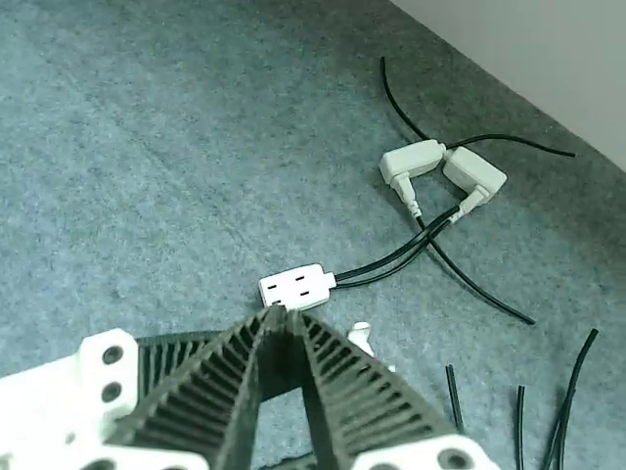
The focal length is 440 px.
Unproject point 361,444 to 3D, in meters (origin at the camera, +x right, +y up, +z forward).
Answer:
(0.007, -0.037, 0.079)

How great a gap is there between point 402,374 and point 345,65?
0.30m

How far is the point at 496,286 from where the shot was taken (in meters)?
0.38

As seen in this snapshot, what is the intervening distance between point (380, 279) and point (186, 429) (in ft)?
0.96

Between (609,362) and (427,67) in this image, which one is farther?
(427,67)

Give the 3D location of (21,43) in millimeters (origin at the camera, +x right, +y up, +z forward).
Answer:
(-282, 178, 407)

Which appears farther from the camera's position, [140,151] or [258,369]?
[140,151]

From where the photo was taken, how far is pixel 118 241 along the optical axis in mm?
352

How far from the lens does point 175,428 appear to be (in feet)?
0.27

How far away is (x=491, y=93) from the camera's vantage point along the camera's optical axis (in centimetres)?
44.7

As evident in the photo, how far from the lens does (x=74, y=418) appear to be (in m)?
0.12

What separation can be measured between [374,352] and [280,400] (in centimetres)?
7.9

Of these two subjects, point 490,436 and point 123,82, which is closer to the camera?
point 490,436

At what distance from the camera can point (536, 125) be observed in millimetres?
439

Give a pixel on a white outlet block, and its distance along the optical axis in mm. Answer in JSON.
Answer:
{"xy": [294, 286], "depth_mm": 327}

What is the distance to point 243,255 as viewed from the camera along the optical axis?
359mm

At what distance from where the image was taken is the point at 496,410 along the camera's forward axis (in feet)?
1.11

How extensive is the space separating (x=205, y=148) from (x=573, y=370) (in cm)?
35.2
